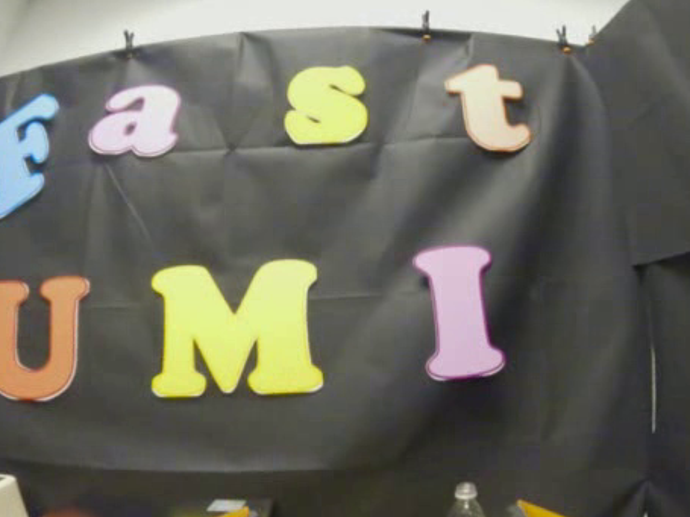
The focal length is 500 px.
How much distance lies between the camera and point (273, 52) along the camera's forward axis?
3.756ft

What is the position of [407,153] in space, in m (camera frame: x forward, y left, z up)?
(1.069, -0.136, 0.269)

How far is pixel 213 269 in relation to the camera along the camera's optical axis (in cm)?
100.9

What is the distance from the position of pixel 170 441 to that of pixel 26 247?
23.63 inches

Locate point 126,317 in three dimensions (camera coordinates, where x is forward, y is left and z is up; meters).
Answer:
(0.968, 0.470, -0.130)

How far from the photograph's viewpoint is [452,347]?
94.7cm

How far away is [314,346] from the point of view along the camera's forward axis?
969 millimetres

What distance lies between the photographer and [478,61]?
3.735 feet

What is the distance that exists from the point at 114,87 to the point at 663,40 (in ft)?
4.246

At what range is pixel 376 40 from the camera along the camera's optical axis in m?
1.155

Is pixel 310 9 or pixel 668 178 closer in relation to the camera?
pixel 668 178

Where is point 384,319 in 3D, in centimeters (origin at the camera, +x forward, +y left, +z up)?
(97.8, -8.0, -13.9)

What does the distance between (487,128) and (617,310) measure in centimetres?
55.6

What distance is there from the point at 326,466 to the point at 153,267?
23.40 inches

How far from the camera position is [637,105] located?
0.916 meters

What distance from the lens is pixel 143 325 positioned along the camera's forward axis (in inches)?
38.20

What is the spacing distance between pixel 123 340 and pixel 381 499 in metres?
0.661

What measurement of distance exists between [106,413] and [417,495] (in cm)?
68.7

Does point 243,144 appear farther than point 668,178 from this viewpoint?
Yes

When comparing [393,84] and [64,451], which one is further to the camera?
[393,84]

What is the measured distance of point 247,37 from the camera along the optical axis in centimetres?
115.5
